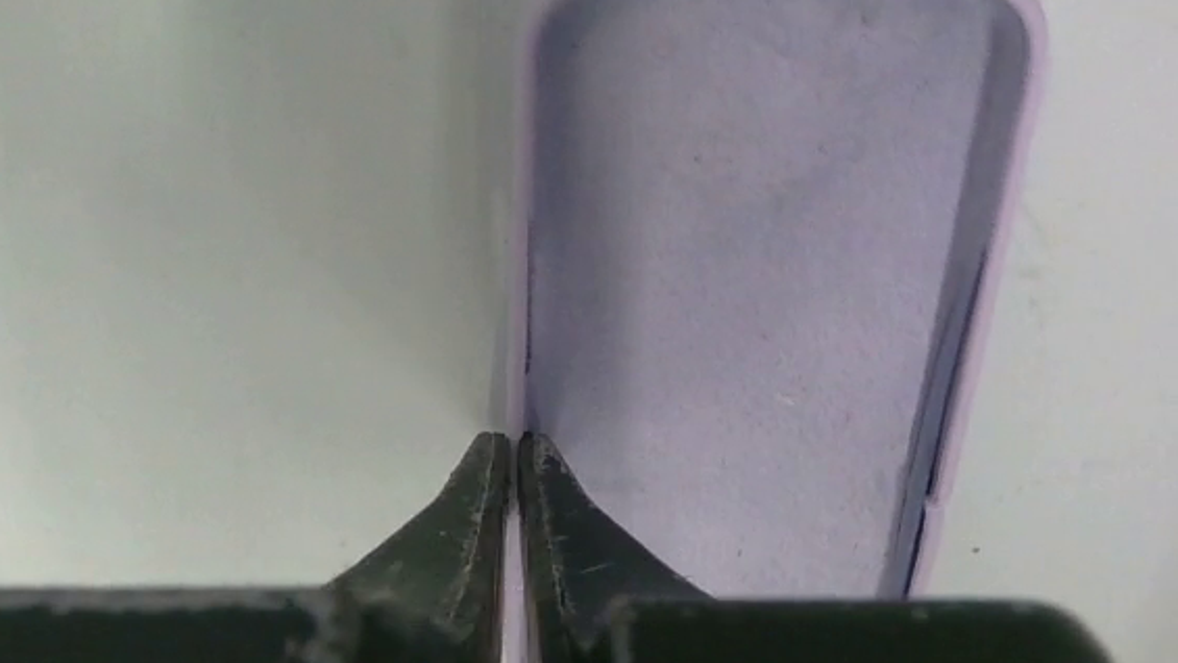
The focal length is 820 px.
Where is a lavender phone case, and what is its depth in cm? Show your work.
Location: (772, 146)
Edge pixels: (517, 261), (993, 287)
Size in pixels = √((993 - 517)² + (287 - 261)²) = 477 px
True size ≈ 8.1 cm
Distance = focal length · true size / size in pixels = 820 · 8.1 / 477 = 13.9 cm
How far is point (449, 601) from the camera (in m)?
0.076
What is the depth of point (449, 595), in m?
0.078
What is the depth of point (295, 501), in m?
0.165
